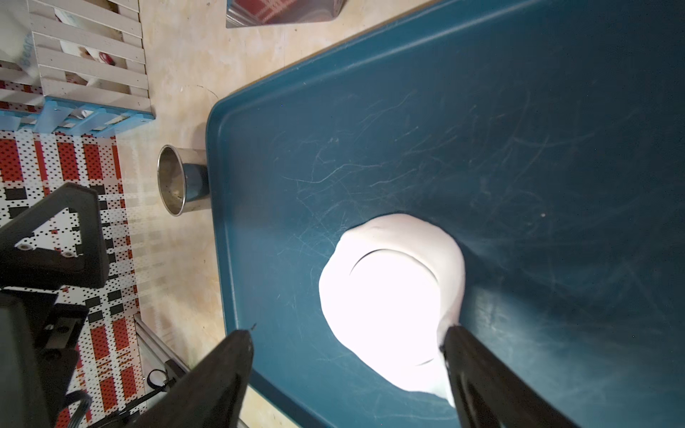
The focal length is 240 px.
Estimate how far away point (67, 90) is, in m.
0.286
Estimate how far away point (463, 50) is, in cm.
11.2
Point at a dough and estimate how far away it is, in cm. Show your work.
Location: (391, 283)
Edges: (383, 377), (397, 214)
Span in pixels = √((397 - 383)² + (377 - 214)²) = 164 px
Actual span ≈ 9.8 cm
Distance = focal length × actual span / span in pixels = 240 × 9.8 / 164 = 14.3 cm
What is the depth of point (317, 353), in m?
0.192
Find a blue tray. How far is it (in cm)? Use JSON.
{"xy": [496, 119], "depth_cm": 10.8}
